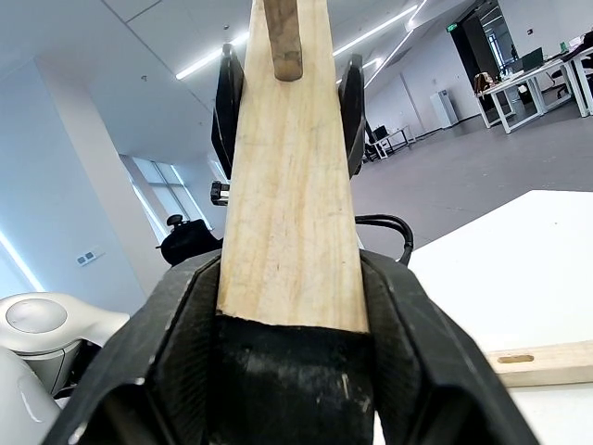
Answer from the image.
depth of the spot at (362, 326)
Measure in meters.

About 0.073 meters

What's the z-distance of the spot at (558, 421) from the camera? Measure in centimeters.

About 24.5 centimeters

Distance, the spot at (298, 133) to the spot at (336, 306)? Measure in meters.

About 0.065 meters

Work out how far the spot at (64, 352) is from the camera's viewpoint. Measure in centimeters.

About 24.7 centimeters

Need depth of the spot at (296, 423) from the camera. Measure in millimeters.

About 67 millimeters

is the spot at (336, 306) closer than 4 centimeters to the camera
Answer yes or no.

No

